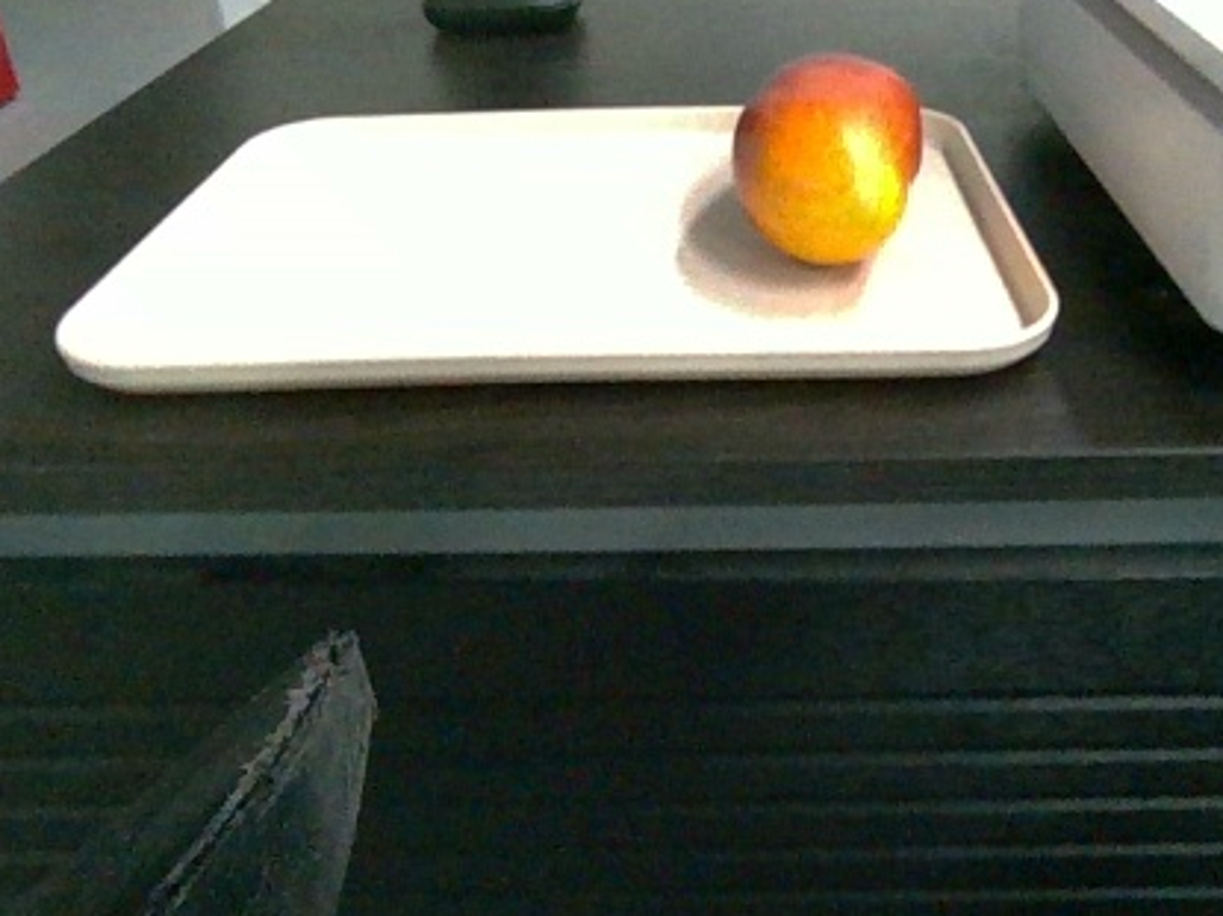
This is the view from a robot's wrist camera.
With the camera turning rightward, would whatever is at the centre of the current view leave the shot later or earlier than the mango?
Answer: earlier
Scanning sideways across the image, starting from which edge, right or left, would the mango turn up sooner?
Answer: right
